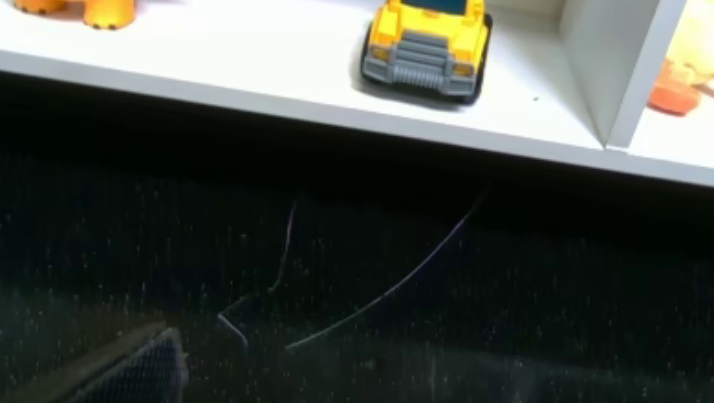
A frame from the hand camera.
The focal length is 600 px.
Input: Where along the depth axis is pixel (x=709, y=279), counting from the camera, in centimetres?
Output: Depth: 35.1 centimetres.
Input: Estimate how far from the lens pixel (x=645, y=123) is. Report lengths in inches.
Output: Close to 12.2 inches.
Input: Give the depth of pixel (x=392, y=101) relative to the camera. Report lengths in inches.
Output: Around 11.9 inches.
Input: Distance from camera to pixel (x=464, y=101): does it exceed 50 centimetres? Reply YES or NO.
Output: NO
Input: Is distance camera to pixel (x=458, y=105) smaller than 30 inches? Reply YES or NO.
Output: YES
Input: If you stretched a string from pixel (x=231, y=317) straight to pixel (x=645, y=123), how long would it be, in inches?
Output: 9.4 inches
